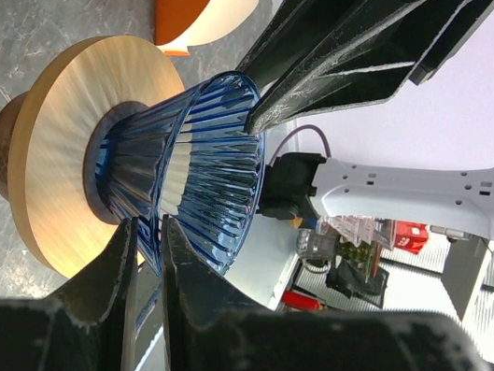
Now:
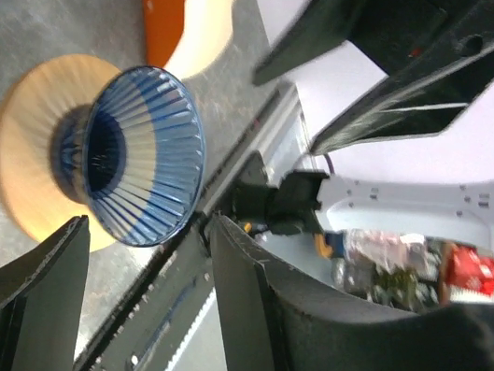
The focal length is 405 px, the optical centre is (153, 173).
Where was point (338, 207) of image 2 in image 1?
[334, 193]
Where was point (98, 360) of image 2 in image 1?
hidden
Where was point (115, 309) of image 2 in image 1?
hidden
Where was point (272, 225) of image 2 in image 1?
[264, 208]
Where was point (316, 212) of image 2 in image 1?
[311, 198]
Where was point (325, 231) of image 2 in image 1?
[320, 218]
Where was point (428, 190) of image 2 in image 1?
[431, 187]
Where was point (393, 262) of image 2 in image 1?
[361, 238]
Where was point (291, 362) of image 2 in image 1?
on the gripper
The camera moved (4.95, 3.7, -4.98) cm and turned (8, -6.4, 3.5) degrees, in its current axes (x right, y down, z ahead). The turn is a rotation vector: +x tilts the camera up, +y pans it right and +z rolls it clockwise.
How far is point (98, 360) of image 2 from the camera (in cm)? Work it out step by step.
In image 1: hidden, so can't triangulate
Depth by eye ≈ 45.3 cm
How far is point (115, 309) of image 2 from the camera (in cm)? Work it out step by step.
In image 1: hidden, so can't triangulate
Depth by eye ≈ 47.2 cm
